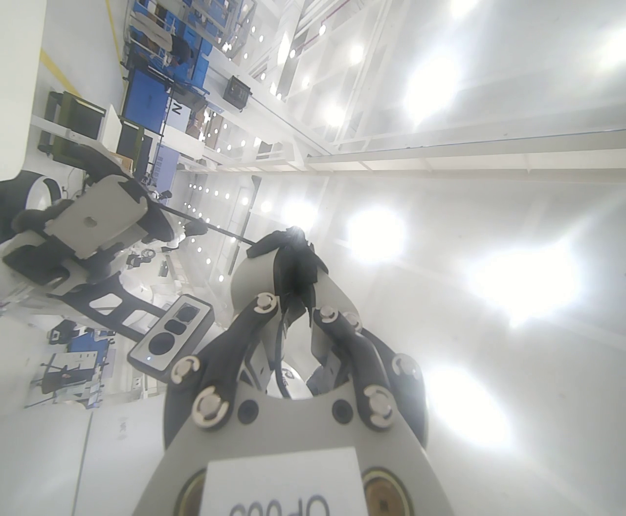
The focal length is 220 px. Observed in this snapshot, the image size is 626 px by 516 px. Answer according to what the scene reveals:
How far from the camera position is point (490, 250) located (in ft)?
6.324

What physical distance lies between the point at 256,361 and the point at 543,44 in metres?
3.589

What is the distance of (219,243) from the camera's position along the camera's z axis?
6.381 meters

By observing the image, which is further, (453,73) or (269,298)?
(453,73)

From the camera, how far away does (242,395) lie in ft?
0.215

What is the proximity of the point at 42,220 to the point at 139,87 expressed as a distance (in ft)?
17.300

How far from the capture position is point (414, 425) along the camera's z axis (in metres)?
0.064

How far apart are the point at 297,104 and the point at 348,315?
19.385ft

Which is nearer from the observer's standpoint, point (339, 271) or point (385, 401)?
point (385, 401)

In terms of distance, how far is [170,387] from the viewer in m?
0.067

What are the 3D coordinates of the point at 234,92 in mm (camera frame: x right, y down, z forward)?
(-1002, -2494, 3315)

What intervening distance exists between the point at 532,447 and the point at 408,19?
5001mm

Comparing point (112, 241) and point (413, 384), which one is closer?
point (413, 384)

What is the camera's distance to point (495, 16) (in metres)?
2.402

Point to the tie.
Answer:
(210,225)

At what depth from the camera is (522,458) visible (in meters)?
1.534

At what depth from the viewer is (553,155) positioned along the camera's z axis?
138.5 cm

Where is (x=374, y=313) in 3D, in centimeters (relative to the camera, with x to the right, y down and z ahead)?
(94.5, 73.7, 278.6)
